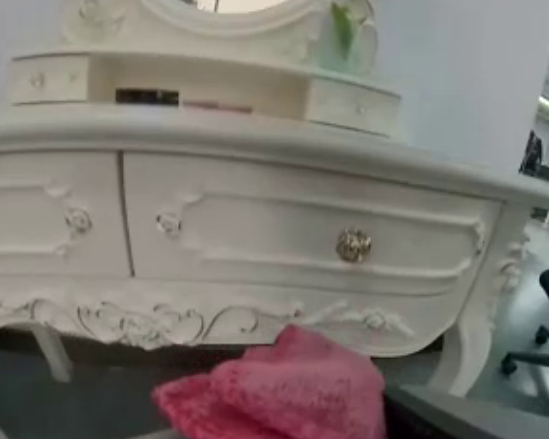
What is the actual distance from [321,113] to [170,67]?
0.270 m

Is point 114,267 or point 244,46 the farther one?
point 244,46

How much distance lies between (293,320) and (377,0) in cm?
67.9

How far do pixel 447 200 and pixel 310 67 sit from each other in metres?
0.354

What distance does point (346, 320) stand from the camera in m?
0.294

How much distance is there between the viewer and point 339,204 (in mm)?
252

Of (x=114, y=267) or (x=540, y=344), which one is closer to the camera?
(x=114, y=267)

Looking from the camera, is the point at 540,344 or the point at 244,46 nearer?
the point at 244,46

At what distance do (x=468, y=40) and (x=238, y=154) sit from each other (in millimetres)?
742

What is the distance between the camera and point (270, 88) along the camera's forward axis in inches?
19.31

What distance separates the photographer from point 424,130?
0.659 metres

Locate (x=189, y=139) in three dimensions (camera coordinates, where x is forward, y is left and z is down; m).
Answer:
(0.230, 0.068, -0.062)

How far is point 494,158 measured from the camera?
2.277 ft

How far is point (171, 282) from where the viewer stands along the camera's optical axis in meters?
0.287

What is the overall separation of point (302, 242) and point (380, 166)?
100mm

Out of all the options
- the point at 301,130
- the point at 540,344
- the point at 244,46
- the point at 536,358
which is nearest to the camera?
the point at 301,130

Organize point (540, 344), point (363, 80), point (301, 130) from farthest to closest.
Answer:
1. point (540, 344)
2. point (363, 80)
3. point (301, 130)

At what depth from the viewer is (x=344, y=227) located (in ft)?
0.847

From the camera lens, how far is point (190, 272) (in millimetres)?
283

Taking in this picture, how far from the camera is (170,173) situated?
0.822 feet

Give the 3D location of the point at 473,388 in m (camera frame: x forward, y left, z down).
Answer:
(0.752, -0.685, 0.623)

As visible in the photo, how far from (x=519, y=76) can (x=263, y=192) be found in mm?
894

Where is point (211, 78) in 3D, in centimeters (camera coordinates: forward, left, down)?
(48.3, 11.3, -23.5)
